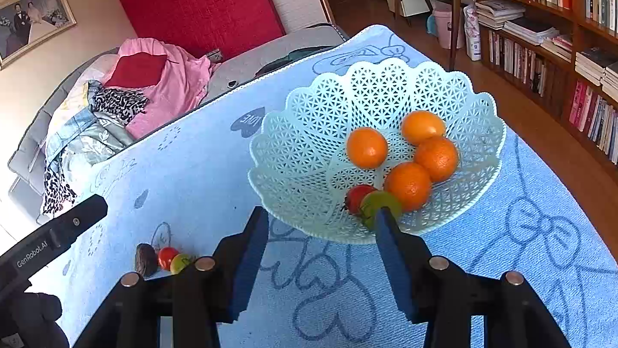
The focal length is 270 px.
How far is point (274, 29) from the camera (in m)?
2.837
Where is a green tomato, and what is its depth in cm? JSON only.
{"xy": [369, 207], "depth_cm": 17.1}
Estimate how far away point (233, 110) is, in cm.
45.7
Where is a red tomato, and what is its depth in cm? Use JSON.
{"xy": [165, 254], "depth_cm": 22.8}
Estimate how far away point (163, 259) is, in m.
0.226
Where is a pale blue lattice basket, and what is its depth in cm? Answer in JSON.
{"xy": [301, 176], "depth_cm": 24.8}
